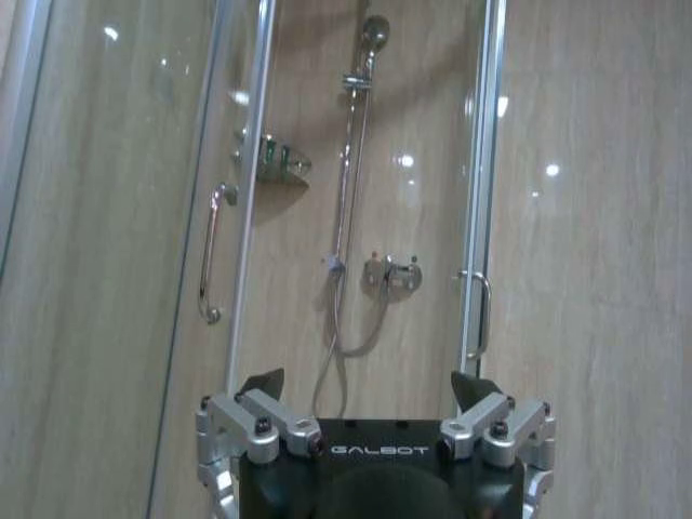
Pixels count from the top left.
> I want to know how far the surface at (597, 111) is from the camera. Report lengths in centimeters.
About 110.5 cm.
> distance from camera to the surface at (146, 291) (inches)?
It's 32.6 in away.
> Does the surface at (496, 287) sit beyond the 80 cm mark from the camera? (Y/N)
Y
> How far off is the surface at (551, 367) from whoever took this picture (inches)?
About 41.3 in from the camera.
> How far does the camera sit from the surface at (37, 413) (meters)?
It's 0.624 m away.
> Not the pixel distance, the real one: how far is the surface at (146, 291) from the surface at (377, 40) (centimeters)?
Roughly 97.9 cm.
